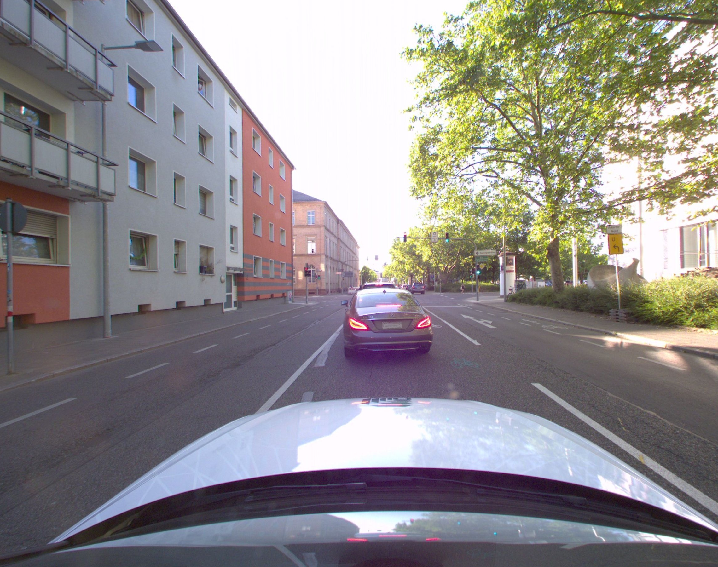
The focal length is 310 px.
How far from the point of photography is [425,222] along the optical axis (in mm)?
49444

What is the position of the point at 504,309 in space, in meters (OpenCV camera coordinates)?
(8.50, 1.47, 17.17)

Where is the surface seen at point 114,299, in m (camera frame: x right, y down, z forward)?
(-7.62, 0.48, 10.24)

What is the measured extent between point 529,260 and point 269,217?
132 feet

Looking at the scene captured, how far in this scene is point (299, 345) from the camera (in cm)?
815

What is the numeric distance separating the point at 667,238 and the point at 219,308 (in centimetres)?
3194

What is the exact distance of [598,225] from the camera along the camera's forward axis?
18139mm

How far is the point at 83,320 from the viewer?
370 inches

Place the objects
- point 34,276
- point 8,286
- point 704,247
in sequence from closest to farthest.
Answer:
point 8,286 → point 34,276 → point 704,247

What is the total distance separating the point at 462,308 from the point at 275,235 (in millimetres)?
15023

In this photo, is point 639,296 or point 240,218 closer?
point 639,296

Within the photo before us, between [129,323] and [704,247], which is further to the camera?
[704,247]

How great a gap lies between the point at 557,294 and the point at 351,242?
6426cm

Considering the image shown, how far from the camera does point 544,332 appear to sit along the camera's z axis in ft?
30.0

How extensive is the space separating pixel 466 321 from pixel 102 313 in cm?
1225

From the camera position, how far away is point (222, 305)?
16733 millimetres

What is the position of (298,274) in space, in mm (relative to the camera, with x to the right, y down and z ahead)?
(-8728, -1390, 45533)

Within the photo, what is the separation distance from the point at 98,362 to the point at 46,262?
366 centimetres

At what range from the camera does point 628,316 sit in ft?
32.5

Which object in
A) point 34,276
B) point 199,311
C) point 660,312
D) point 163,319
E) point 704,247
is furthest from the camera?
point 704,247

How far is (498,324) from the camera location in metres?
11.0

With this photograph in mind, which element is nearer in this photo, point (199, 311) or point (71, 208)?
point (71, 208)

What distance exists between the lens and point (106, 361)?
725 centimetres
